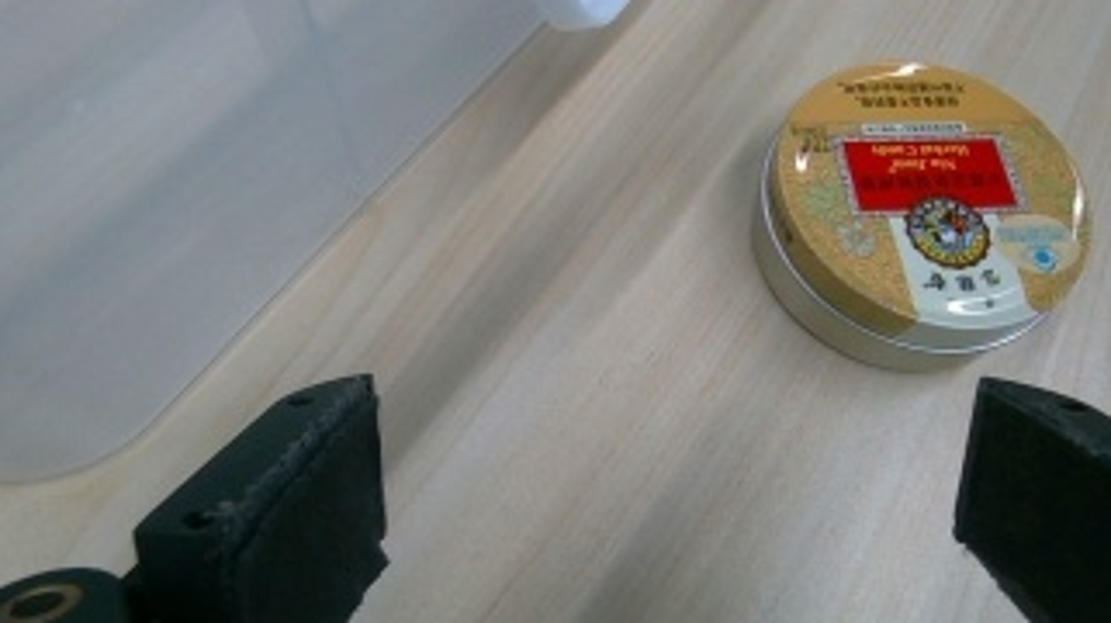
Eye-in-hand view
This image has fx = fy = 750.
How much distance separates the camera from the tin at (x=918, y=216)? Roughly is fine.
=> 0.16 m
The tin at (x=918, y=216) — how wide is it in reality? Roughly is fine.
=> 0.07 m
